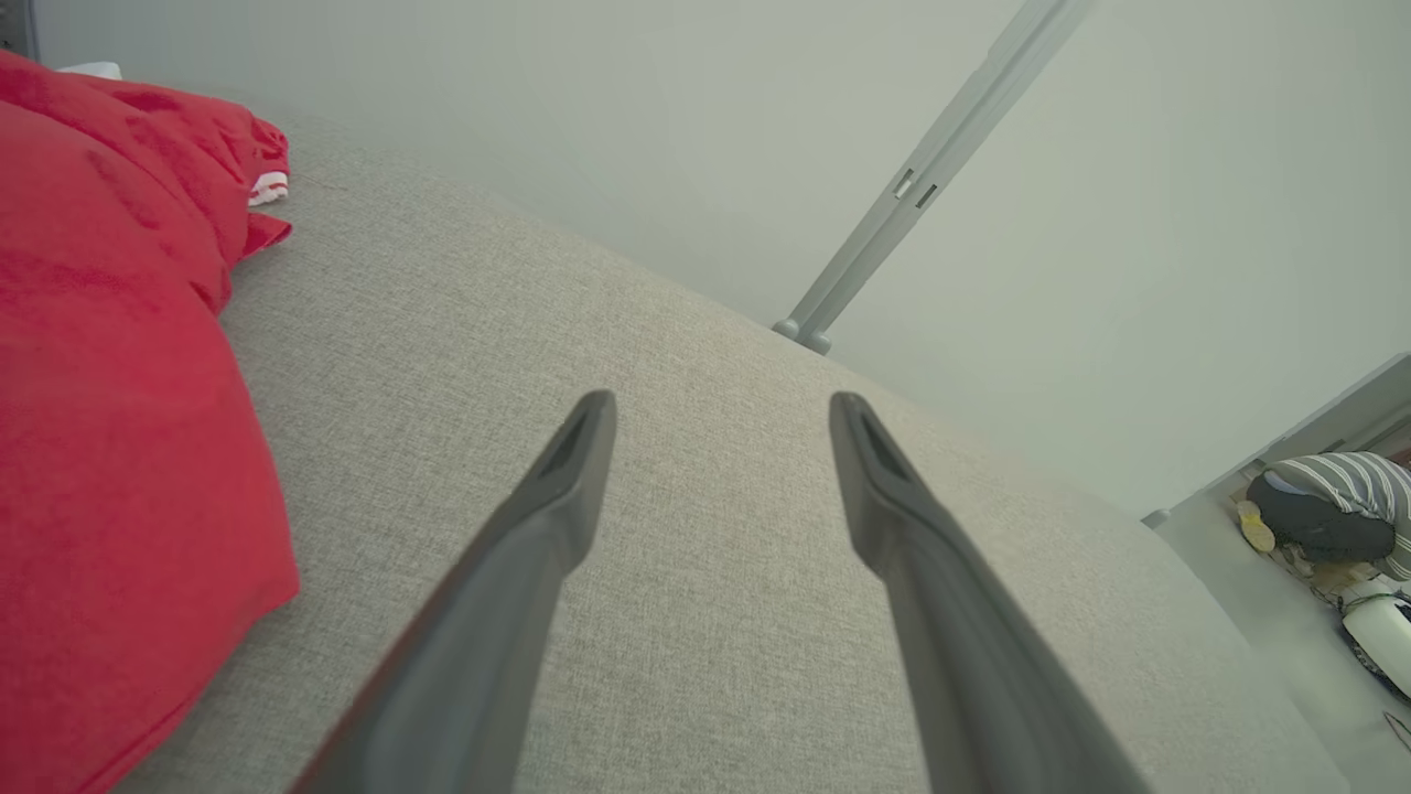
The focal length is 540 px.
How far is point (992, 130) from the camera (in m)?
0.62
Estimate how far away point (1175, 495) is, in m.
1.09
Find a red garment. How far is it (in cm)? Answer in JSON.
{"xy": [144, 525], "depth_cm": 10.4}
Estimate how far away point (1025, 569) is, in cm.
34.6
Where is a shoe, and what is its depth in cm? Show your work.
Position in the image: (1257, 530)
Opposite edges: (1239, 502), (1268, 553)
Size in pixels = sqrt((1268 - 1239)^2 + (553 - 502)^2) = 59 px
Actual size ≈ 27.1 cm
Distance from the camera = focal length * actual size / size in pixels = 540 * 27.1 / 59 = 248.0 cm
